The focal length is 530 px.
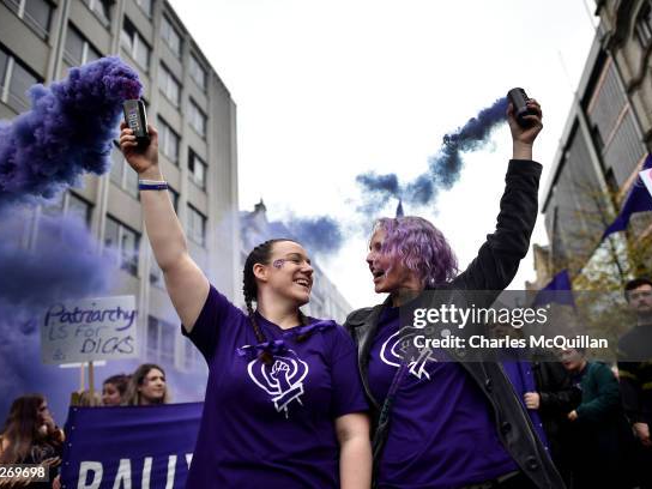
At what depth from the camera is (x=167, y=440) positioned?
11.7ft

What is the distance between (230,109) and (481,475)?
21.9 meters

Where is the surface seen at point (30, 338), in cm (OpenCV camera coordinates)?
(-559, 178, 1019)

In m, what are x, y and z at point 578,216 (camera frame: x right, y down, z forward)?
(9.63, -1.07, 20.28)

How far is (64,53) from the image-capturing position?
1258 centimetres

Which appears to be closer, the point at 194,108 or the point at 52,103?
the point at 52,103

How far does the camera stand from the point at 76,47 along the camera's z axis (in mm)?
13296

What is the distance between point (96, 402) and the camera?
5906 mm

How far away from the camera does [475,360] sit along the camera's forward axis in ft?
6.39

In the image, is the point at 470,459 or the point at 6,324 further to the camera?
the point at 6,324

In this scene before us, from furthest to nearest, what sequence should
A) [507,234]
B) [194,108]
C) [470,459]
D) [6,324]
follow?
[194,108] → [6,324] → [507,234] → [470,459]

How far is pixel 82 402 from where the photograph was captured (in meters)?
5.50

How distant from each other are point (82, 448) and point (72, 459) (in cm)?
8

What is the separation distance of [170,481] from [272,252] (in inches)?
79.1

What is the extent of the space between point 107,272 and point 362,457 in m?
12.2

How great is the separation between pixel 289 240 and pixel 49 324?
5515 mm

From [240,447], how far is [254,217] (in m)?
14.1

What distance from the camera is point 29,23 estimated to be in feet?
37.8

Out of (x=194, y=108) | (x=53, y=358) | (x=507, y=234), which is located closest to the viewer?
(x=507, y=234)

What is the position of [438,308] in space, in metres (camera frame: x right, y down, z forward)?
(0.44, 0.25, 2.10)

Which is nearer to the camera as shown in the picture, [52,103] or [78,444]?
[78,444]

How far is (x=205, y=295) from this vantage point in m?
1.91

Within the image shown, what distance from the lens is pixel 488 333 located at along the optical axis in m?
2.08
